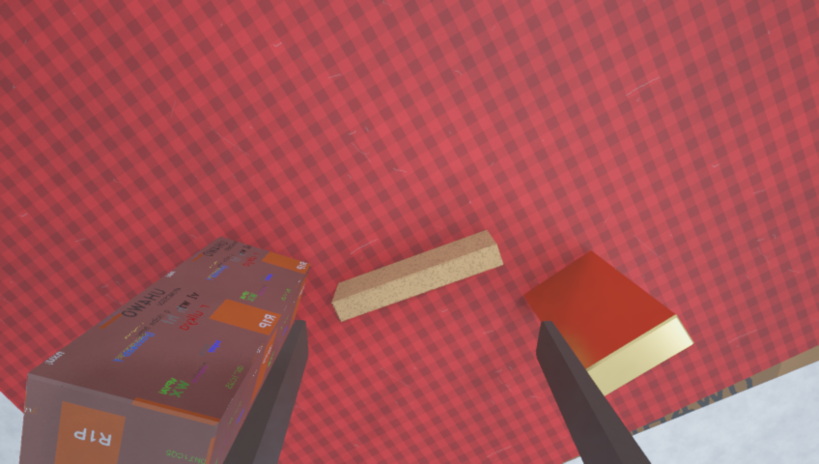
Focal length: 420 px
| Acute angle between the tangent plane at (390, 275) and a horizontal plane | 90 deg |
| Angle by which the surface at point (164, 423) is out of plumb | 90 deg |
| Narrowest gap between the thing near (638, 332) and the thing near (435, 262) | 35 mm |
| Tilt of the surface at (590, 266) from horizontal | 90 deg |
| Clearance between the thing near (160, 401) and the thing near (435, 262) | 18 mm |
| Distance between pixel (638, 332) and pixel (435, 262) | 97 mm |
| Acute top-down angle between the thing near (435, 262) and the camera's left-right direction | 21 deg |
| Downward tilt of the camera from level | 73 deg |
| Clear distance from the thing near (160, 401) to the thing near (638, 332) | 127 mm |
